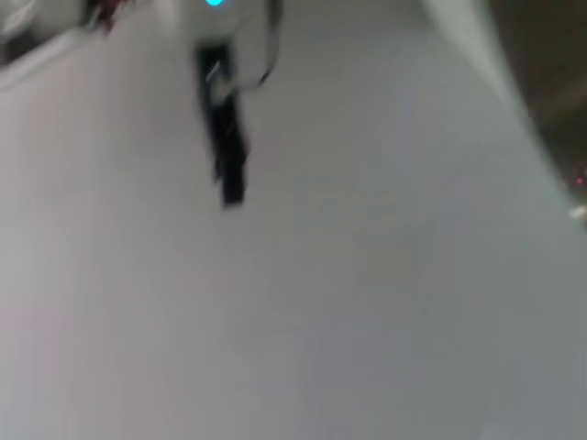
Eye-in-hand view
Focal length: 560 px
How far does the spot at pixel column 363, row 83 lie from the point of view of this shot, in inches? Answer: I'd estimate 21.6 in.
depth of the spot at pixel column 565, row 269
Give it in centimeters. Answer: The camera is 44.4 cm from the spot at pixel column 565, row 269.
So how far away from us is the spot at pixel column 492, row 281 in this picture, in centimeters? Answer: Looks like 45.0 cm.
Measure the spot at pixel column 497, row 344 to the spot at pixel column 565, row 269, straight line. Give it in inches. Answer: The distance is about 3.3 in.
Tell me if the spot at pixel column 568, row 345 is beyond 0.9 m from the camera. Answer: No
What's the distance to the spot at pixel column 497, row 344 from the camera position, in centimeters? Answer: Somewhere near 42.7 cm.
